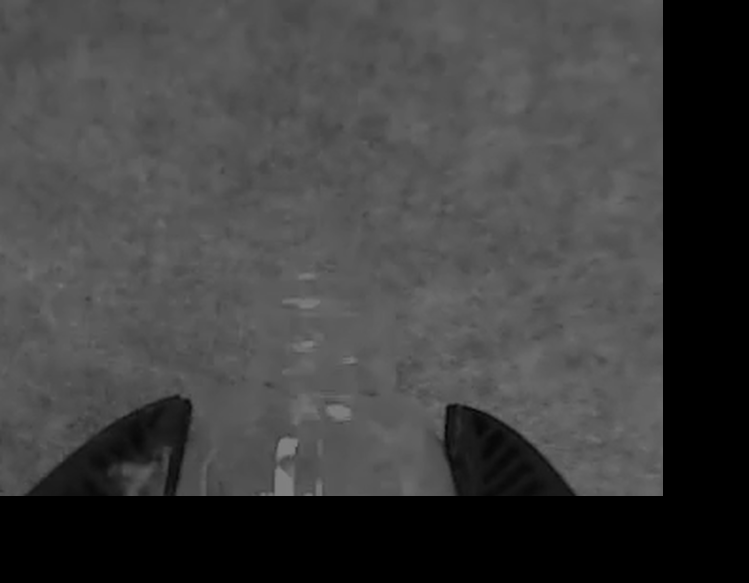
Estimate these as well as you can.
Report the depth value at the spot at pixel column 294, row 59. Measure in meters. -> roughly 0.133 meters
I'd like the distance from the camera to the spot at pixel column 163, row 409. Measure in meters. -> roughly 0.119 meters
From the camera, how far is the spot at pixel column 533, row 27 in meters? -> roughly 0.133 meters
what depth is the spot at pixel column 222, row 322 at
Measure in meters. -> roughly 0.149 meters
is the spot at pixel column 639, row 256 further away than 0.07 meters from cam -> yes
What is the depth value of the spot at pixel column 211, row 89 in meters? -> roughly 0.135 meters
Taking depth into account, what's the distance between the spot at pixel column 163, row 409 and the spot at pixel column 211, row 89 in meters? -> roughly 0.050 meters
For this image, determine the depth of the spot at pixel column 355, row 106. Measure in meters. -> roughly 0.136 meters
